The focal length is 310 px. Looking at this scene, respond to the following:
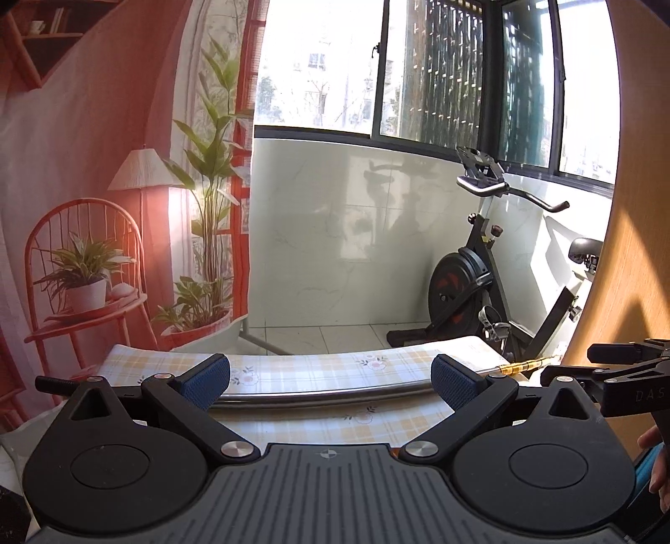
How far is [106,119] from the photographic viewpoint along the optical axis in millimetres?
607

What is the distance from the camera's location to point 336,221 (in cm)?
151.4

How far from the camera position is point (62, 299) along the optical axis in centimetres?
64.3

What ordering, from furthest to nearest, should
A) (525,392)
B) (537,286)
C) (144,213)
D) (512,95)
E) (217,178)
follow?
(512,95)
(537,286)
(217,178)
(144,213)
(525,392)

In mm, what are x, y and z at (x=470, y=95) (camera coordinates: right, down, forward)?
(883, -1173, 1559)

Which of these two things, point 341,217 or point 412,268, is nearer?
point 341,217

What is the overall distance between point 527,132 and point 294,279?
1515 mm

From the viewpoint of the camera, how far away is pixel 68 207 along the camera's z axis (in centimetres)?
60.1

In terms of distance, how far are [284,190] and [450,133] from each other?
108.1cm

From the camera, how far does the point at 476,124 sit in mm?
1629

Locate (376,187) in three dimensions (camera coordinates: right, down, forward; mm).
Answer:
(236, -473, 1492)

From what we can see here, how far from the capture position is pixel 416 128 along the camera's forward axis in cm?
158.2

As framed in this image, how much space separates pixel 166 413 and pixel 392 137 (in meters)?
1.693

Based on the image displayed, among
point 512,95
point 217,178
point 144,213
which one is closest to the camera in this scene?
point 144,213

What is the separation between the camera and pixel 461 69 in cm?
147.6

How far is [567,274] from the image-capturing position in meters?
1.031

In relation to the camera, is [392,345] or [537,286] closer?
[537,286]

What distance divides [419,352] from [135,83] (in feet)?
3.485

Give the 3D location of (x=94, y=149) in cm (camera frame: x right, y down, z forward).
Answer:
(-63.5, -36.1, 61.3)

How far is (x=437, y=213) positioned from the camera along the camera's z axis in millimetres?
1601

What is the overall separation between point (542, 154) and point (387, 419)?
59.89 inches

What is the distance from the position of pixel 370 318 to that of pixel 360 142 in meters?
0.954
